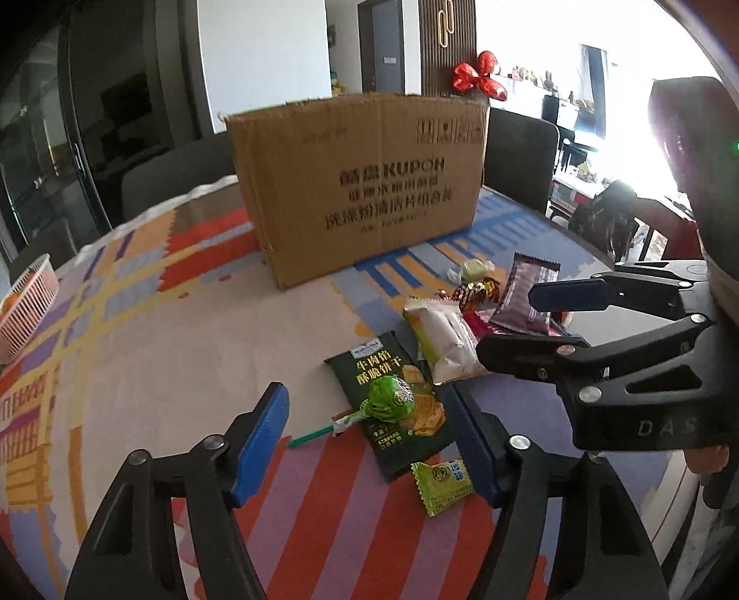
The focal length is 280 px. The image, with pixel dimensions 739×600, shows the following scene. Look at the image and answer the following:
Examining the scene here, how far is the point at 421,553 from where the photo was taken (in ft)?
0.344

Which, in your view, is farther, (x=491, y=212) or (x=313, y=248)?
(x=491, y=212)

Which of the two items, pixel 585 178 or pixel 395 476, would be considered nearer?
pixel 395 476

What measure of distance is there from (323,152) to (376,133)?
44mm

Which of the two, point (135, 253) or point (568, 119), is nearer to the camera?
point (135, 253)

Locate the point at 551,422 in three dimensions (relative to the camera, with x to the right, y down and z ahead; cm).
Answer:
(12.2, 7.1, 14.8)

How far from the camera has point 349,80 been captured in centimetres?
278.2

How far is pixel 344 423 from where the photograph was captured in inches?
5.80

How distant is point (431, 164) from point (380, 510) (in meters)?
0.263

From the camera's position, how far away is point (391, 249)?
27.5 cm

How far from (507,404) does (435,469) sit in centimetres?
6.9

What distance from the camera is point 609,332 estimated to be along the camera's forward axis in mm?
194

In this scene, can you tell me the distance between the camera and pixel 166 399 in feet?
0.564

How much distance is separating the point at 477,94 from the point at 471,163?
8.817 ft

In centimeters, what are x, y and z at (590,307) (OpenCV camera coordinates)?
(13.1, -0.4, 12.8)

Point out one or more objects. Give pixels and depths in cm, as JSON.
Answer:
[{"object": "dark green biscuit pack", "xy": [394, 447], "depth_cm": 14.4}, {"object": "white pack", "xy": [445, 342], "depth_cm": 16.3}, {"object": "maroon bar", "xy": [522, 295], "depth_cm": 19.7}, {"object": "small green packet", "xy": [441, 487], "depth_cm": 12.2}, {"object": "cardboard box", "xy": [360, 183], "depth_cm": 20.9}]

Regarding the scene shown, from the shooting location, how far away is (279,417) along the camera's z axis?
97 mm

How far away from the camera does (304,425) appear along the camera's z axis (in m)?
0.162
